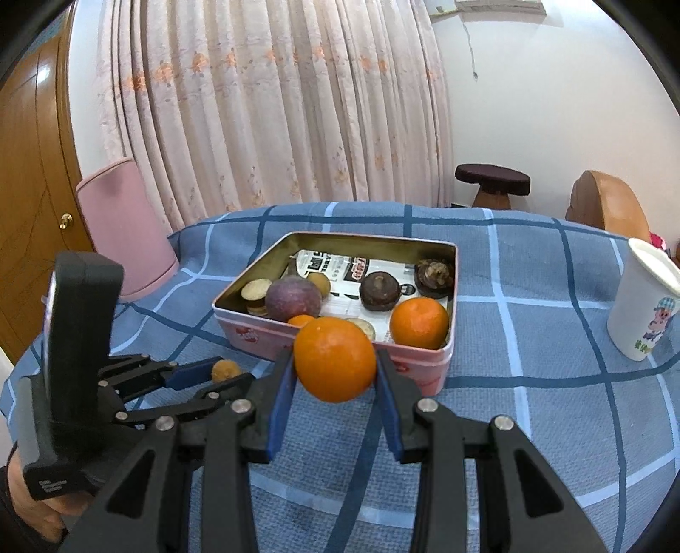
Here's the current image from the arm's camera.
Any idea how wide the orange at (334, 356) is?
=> The orange at (334, 356): about 3.3 centimetres.
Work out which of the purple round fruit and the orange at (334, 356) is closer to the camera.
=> The orange, it seems.
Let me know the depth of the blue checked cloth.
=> Somewhere near 16.8 centimetres.
